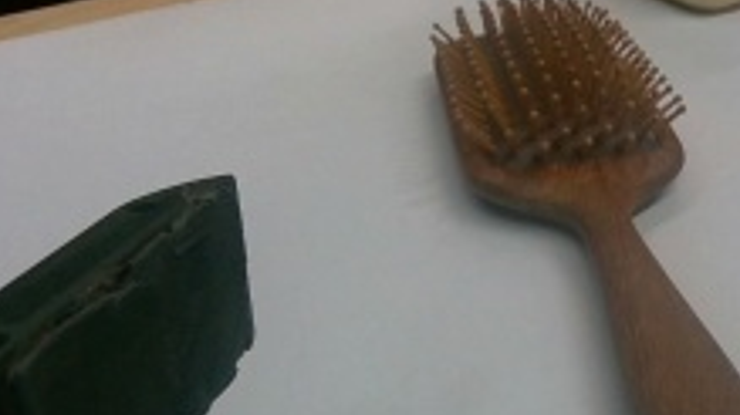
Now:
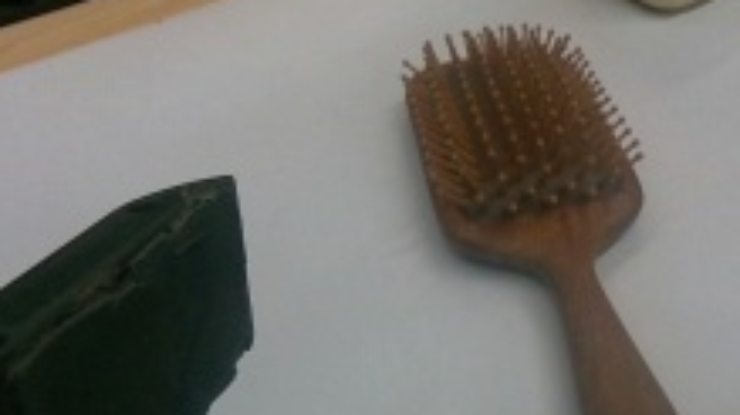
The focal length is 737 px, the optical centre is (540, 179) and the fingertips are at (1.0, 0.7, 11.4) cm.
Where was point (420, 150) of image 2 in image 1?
[447, 103]
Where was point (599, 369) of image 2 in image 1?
[637, 305]
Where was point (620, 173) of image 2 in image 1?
[659, 129]
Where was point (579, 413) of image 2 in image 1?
[613, 358]
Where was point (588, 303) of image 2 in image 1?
[625, 246]
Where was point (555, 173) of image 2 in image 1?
[591, 121]
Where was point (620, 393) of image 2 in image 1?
[660, 327]
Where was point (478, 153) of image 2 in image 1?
[509, 96]
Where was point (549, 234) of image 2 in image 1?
[582, 181]
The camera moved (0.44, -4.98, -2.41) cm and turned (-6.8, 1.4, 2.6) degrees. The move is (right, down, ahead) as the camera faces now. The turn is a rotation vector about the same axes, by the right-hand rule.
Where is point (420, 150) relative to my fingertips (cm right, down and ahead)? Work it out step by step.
In image 1: (447, 103)
Lens distortion: small
Corrected for the turn = (447, 103) rotated by (6.8, -1.4, -2.6) degrees = (421, 18)
Parallax in y = 18 − 150 = -132 px
Pixels from centre = 18 − 179 = -161 px
Depth = (focal length × move down − pixels from centre × move ahead) / parallax = (737 × (-4.98) − (-161) × (-2.41)) / (-132) = (-3670.26 − 388.01) / (-132) = -4058.27 / (-132) = 30.7 cm
Right of the camera = (x − centre x) × depth / focal length = (420 − 540) × 30.7 / 737 = -5.0 cm
Down from the camera = (y − centre y) × depth / focal length = (150 − 179) × 30.7 / 737 = -1.2 cm
From the fingertips = (right, down, depth) − fingertips = (-5.0, -1.2, 30.7) − (1.0, 0.7, 11.4) = (-6.0, -1.9, 19.3) cm
Would the fingertips close on that exact spot? no
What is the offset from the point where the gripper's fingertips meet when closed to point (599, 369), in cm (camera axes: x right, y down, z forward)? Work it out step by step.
In image 1: (637, 305)
Lens distortion: small
Corrected for the turn = (637, 305) rotated by (6.8, -1.4, -2.6) degrees = (621, 212)
Parallax in y = 212 − 369 = -157 px
Pixels from centre = 212 − 179 = 33 px
Depth = (focal length × move down − pixels from centre × move ahead) / parallax = (737 × (-4.98) − 33 × (-2.41)) / (-157) = (-3670.26 − (-79.53)) / (-157) = -3590.73 / (-157) = 22.9 cm
Right of the camera = (x − centre x) × depth / focal length = (599 − 540) × 22.9 / 737 = 1.8 cm
Down from the camera = (y − centre y) × depth / focal length = (369 − 179) × 22.9 / 737 = 5.9 cm
From the fingertips = (right, down, depth) − fingertips = (1.8, 5.9, 22.9) − (1.0, 0.7, 11.4) = (0.8, 5.2, 11.5) cm
Would the fingertips close on that exact spot? no
